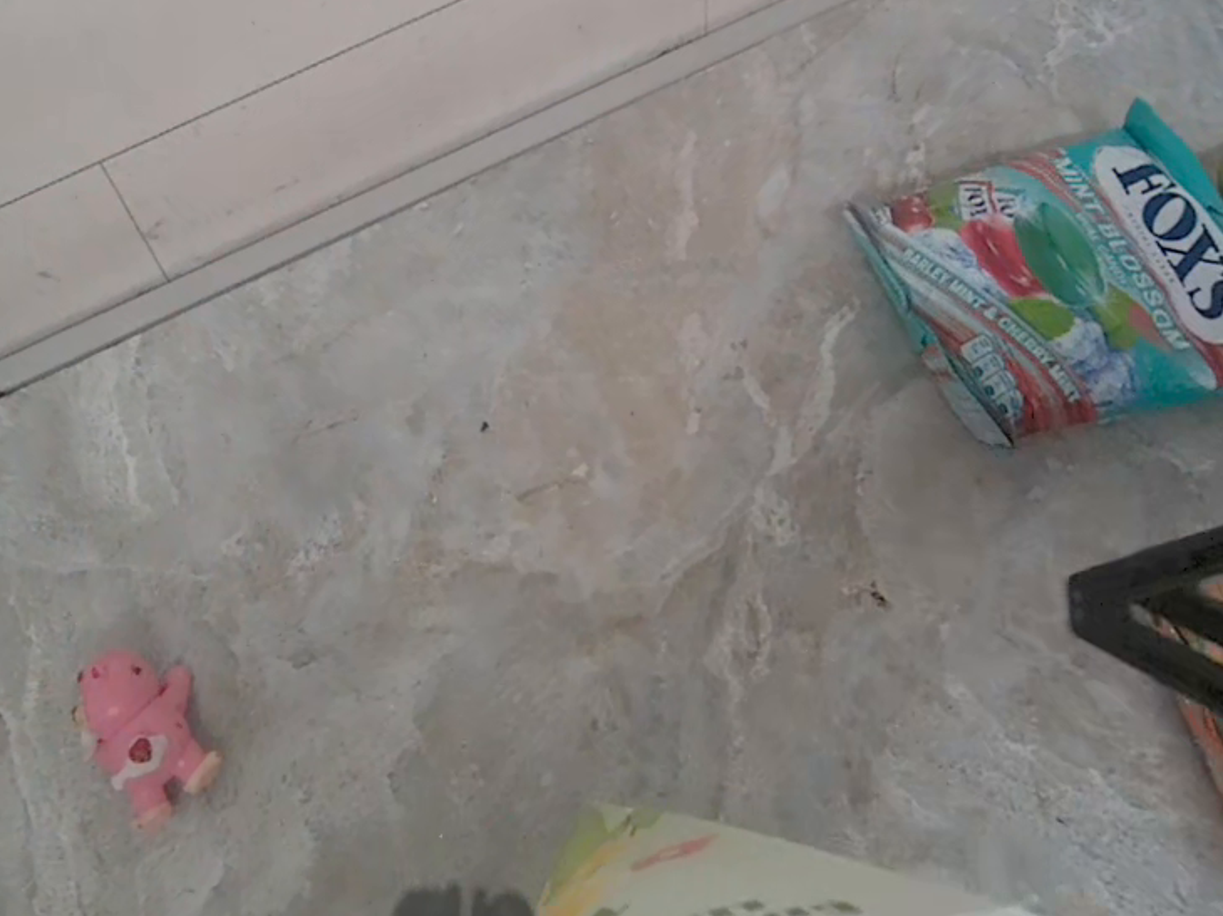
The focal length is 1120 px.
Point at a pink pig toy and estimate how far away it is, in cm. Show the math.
Pixel: (131, 714)
Opposite edges: (104, 657), (191, 792)
Span in the image = sqrt((191 - 104)**2 + (792 - 657)**2) = 161 px
Physical span ~ 6.0 cm
Depth = focal length * physical span / span in the image = 1120 * 6.0 / 161 = 41.7 cm
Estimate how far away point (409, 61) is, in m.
0.582
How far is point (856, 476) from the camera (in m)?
0.471
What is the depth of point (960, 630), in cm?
43.2
